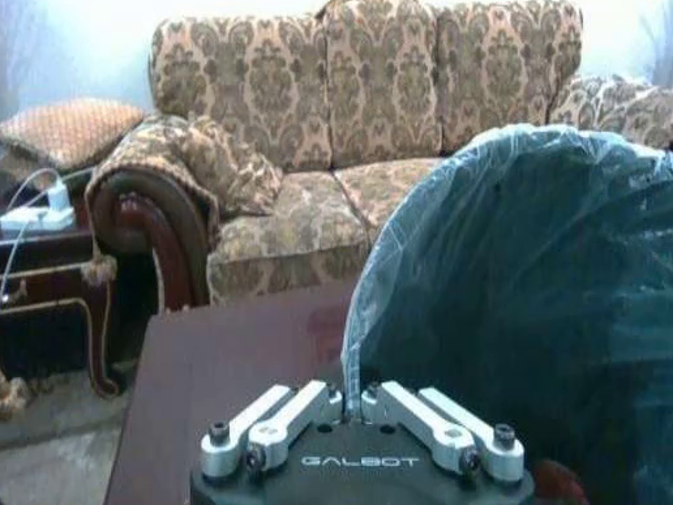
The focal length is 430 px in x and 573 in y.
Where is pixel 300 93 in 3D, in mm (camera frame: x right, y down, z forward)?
(-160, -530, 1861)

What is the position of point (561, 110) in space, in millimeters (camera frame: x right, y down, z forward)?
(1087, -517, 2054)

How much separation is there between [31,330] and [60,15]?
1124mm

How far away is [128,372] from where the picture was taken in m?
1.566

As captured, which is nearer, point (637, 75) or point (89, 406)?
point (89, 406)

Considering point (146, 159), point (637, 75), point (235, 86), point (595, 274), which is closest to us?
point (595, 274)

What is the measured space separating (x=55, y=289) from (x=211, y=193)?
559 mm

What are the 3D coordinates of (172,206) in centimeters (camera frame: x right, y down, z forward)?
(-50.8, -10.7, 129.6)

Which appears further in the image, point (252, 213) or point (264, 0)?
point (264, 0)

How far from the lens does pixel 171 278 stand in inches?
53.41

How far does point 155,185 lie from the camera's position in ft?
4.166

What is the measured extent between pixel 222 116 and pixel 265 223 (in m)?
0.563

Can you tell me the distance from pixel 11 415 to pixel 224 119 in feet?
3.577

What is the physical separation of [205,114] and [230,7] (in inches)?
19.74

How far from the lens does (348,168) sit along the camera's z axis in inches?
75.63

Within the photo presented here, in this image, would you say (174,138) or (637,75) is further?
(637,75)

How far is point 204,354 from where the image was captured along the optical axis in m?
0.817

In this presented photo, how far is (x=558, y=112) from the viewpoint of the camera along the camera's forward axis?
2067mm

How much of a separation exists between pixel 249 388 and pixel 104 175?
2.672 feet

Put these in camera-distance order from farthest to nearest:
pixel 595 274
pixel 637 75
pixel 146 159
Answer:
1. pixel 637 75
2. pixel 146 159
3. pixel 595 274

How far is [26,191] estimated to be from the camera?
1483mm

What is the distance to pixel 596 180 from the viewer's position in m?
0.277

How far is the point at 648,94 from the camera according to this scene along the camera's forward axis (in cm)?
171.3
